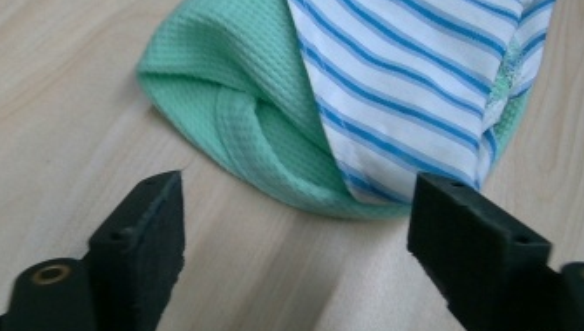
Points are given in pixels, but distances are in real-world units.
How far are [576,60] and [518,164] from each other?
0.076 metres

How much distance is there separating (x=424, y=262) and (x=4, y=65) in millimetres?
156

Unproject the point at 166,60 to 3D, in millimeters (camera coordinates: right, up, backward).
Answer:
(-43, 36, -126)

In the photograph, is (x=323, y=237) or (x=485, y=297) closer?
(x=485, y=297)

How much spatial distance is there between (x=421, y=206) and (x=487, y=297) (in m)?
0.027

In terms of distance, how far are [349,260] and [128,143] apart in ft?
0.291

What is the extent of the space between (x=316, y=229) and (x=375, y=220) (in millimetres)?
22

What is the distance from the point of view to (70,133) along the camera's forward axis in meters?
0.128

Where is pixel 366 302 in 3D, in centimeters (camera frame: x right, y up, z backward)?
(2.5, -4.7, -13.0)

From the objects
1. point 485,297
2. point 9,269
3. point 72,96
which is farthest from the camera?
point 72,96

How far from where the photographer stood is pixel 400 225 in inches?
5.64

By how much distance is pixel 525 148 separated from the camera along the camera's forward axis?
0.558 ft

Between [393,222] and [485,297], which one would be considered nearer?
[485,297]

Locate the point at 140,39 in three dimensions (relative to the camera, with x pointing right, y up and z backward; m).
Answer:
(-0.061, 0.051, -0.149)

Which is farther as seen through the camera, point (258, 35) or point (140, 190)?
point (258, 35)

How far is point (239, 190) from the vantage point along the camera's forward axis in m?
0.134

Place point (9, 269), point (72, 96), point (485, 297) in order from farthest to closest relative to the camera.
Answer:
point (72, 96) → point (9, 269) → point (485, 297)

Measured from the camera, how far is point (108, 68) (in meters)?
0.141

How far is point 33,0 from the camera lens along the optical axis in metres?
0.145

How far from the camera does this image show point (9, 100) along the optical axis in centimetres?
12.8

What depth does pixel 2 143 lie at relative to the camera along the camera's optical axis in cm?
12.2

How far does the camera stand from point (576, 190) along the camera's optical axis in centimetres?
16.7

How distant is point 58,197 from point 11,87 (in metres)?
0.047
